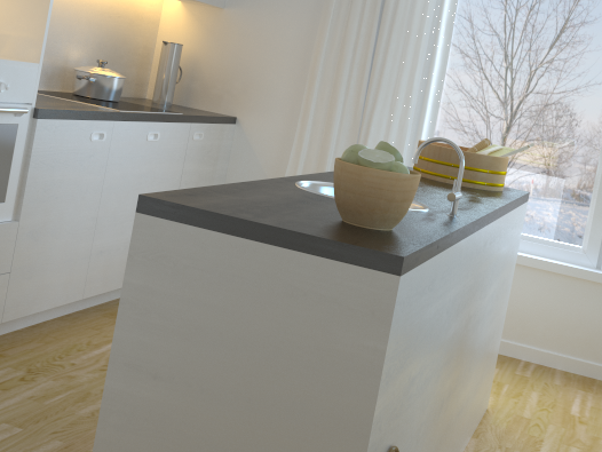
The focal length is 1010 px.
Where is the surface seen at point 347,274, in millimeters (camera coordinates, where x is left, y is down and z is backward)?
(-95, 96, -2078)

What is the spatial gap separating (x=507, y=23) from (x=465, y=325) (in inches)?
105

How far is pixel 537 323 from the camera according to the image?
5358 millimetres

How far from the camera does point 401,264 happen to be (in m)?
2.04

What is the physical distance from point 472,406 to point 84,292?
1818 mm

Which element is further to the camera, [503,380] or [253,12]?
[253,12]

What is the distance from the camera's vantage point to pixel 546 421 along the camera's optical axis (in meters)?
4.41

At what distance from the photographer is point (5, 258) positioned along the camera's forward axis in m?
3.95

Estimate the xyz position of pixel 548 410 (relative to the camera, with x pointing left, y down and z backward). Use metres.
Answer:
(-1.10, 0.81, -4.58)

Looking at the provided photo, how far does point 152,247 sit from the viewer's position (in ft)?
7.27

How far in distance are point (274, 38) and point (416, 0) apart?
0.86 meters

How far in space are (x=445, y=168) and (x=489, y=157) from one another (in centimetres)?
18

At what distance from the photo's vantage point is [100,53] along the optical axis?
5.37 metres

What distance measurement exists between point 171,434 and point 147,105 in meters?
3.31

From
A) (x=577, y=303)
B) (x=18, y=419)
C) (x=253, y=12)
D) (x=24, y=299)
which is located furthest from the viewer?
(x=253, y=12)

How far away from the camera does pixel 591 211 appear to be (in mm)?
5293

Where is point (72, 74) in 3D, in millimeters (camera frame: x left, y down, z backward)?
(1169, -773, -5172)

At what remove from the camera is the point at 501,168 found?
402 centimetres

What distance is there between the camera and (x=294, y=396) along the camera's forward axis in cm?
214

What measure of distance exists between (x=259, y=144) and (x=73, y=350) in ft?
6.45

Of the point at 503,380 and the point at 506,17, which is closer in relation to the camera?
the point at 503,380

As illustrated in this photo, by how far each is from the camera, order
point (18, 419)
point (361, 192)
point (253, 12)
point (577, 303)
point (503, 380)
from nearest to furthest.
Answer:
point (361, 192), point (18, 419), point (503, 380), point (577, 303), point (253, 12)

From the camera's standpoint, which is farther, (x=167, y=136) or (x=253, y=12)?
(x=253, y=12)
